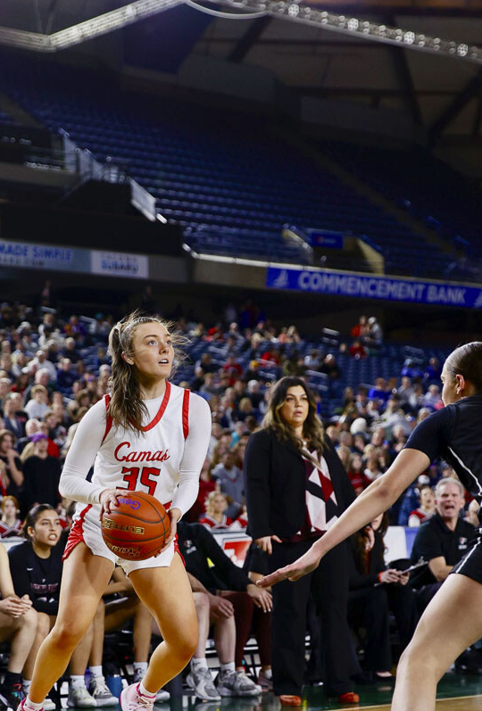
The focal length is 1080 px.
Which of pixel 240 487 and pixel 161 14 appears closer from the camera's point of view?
pixel 240 487

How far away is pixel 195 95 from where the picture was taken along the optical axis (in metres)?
35.4

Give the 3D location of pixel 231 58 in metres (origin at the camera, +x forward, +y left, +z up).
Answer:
(35.87, 0.31, 9.78)

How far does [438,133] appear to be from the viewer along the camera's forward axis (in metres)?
39.0

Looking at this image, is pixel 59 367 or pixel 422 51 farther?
pixel 422 51

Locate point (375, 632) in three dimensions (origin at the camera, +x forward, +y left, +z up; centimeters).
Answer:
(875, -109, -225)

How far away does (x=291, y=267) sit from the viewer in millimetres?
29074

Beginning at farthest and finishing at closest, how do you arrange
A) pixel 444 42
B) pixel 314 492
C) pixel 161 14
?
pixel 161 14 → pixel 444 42 → pixel 314 492

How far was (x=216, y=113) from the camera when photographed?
118 ft

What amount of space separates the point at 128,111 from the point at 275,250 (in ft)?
25.4

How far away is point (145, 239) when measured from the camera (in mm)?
27506

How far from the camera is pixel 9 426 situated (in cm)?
1256

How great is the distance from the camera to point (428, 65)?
3629 centimetres

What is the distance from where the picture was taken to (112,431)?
15.6 feet

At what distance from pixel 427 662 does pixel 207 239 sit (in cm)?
2556

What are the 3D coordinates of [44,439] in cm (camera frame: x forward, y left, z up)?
(1104, 201, -86)

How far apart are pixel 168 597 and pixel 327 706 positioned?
2925 millimetres

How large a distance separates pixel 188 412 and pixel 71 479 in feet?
1.95

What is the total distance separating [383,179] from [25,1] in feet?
42.6

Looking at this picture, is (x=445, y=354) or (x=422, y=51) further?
(x=422, y=51)

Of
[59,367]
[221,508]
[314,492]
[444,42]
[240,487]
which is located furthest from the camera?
[444,42]

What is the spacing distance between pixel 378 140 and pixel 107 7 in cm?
1122

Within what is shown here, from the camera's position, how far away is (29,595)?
7.48 meters
